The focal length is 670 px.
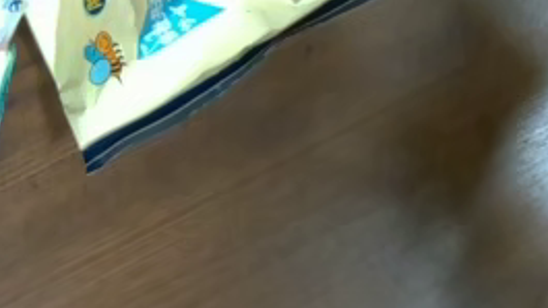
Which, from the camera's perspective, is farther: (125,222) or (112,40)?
(125,222)

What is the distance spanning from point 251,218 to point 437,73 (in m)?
0.103

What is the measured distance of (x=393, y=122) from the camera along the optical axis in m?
0.298

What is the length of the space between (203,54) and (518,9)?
14.8 cm

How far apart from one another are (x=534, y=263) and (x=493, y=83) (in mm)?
99

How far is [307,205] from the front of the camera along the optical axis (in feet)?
0.975

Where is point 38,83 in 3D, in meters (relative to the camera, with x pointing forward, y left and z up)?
(0.254, 0.089, 0.026)

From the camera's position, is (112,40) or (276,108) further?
(276,108)

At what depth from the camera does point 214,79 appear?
0.813 ft

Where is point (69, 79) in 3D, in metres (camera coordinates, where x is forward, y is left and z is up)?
(0.246, 0.075, 0.027)

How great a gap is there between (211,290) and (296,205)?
53 millimetres

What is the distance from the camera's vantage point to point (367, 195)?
30.4 cm

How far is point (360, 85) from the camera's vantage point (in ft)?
0.950

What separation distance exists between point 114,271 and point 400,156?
0.443ft

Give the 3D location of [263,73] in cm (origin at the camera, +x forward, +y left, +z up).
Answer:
(27.7, 0.5, 3.2)

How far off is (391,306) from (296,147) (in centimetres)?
9.7

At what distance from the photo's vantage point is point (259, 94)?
279 mm

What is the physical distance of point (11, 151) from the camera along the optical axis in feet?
0.843

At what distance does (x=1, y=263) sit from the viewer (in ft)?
0.874

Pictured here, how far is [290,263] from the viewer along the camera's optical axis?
0.303m
